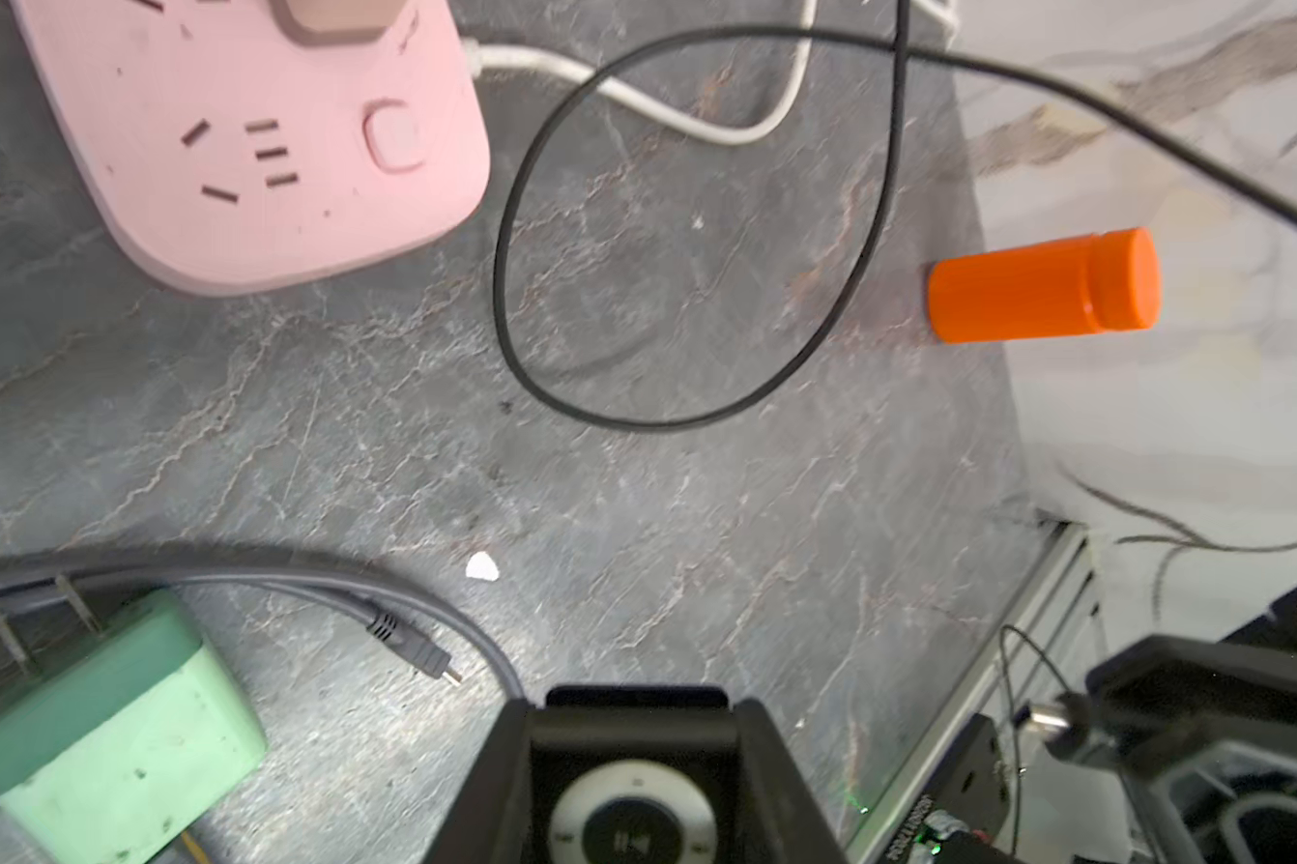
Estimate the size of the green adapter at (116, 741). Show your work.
Real size ≈ 4.8 cm
Edges: (52, 655), (182, 831)
Apparent size = sqrt((182 - 52)^2 + (831 - 655)^2) = 219 px
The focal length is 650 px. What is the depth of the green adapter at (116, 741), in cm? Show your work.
Depth = focal length * real size / apparent size = 650 * 4.8 / 219 = 14.2 cm
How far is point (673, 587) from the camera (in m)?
0.28
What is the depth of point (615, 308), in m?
0.26
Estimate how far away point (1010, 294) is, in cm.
39.1
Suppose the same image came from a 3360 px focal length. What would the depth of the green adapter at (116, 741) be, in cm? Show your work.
Depth = focal length * real size / apparent size = 3360 * 4.8 / 219 = 73.6 cm
